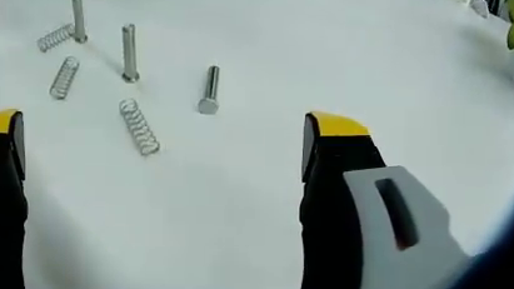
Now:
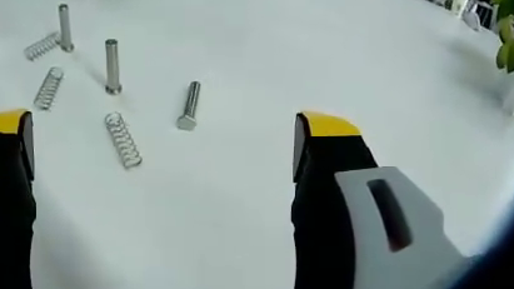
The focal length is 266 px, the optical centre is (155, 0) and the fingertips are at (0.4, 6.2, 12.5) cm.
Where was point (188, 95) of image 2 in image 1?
[207, 79]
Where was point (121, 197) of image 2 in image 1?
[140, 185]
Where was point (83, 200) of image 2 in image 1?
[99, 191]
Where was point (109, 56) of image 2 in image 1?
[126, 44]
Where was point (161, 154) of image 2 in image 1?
[181, 140]
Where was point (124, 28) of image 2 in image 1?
[137, 19]
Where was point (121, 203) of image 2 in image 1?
[140, 192]
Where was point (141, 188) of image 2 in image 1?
[158, 176]
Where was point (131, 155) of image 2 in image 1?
[148, 142]
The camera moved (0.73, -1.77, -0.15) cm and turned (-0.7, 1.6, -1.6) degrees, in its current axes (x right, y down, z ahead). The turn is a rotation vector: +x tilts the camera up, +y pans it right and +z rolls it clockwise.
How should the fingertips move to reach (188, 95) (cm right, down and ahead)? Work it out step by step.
In image 1: (207, 79)
Lens distortion: small
With the camera's turn undone = (207, 79) rotated by (0.7, -1.6, 1.6) degrees = (197, 76)
Disparity in y = 76 - 95 = -19 px
Pixels from centre = 76 - 0 = 76 px
Depth = (focal length × move down - pixels from centre × move ahead) / disparity = (266 × (-1.77) - 76 × (-0.15)) / (-19) = (-470.82 - (-11.4)) / (-19) = -459.42 / (-19) = 24.2 cm
Right of the camera ≈ 3.2 cm
Down from the camera ≈ 9.1 cm
Offset = (right, down, depth) - fingertips = (3.2, 9.1, 24.2) - (0.4, 6.2, 12.5) = (2.8, 2.9, 11.7) cm
Is that point where the fingertips would close? no
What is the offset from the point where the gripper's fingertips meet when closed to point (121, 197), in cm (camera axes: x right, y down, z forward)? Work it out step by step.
In image 1: (140, 185)
Lens distortion: too large to triangulate
Depth ≈ 14.8 cm
Right of the camera ≈ -2.4 cm
Down from the camera ≈ 13.8 cm
Offset = (right, down, depth) - fingertips = (-2.4, 13.8, 14.8) - (0.4, 6.2, 12.5) = (-2.8, 7.6, 2.3) cm
Is that point where the fingertips would close? no
